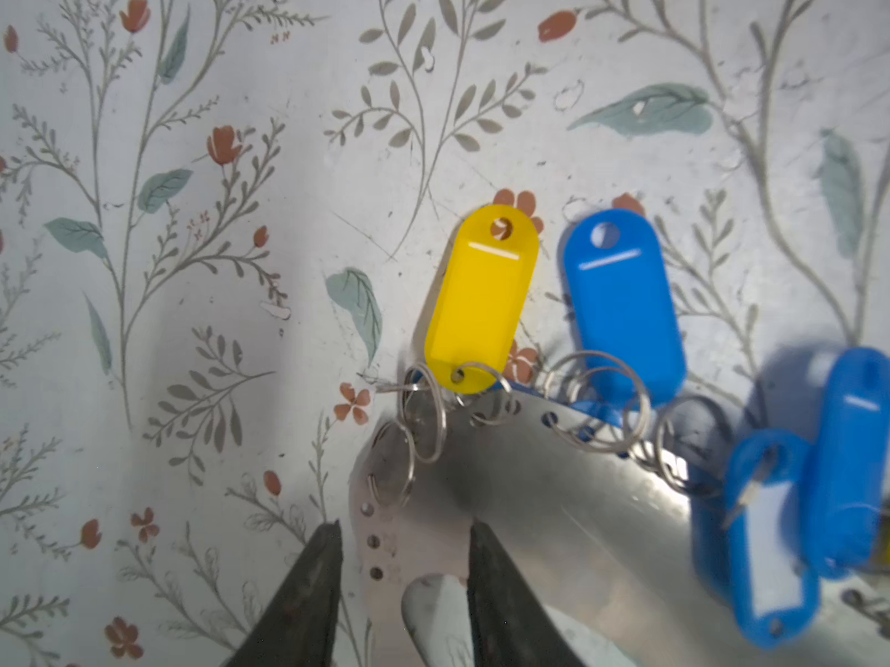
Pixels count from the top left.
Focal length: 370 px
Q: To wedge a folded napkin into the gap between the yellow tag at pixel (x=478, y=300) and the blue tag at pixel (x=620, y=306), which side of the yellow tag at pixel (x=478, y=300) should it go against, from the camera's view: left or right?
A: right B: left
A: A
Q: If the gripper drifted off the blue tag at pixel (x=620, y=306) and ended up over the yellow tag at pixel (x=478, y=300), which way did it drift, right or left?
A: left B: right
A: A
